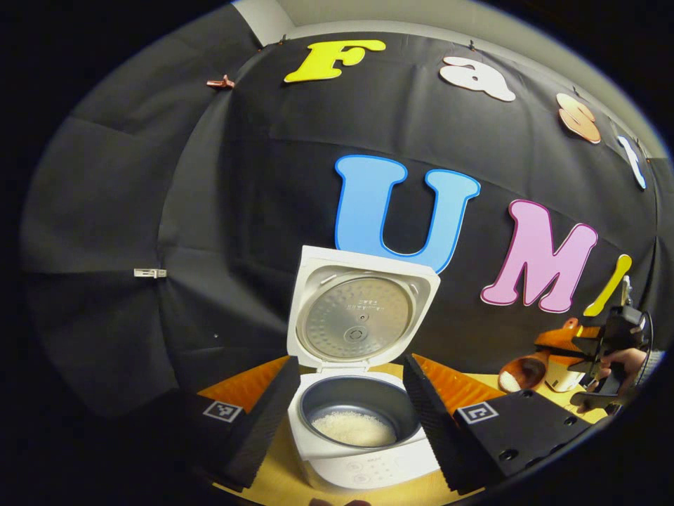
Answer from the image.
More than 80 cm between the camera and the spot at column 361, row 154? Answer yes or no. No.
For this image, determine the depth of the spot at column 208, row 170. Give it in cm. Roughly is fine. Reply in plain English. The spot at column 208, row 170 is at a depth of 54 cm.
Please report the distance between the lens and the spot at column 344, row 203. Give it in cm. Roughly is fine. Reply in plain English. From where the picture was taken, the spot at column 344, row 203 is about 50 cm away.
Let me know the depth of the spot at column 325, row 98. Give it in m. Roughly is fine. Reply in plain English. The camera is separated from the spot at column 325, row 98 by 0.47 m.
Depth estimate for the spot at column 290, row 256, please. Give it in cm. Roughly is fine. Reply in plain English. The spot at column 290, row 256 appears at a camera distance of 57 cm.
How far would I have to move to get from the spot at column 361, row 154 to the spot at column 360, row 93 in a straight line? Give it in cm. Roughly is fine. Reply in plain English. As the crow flies, the spot at column 361, row 154 to the spot at column 360, row 93 is 21 cm.
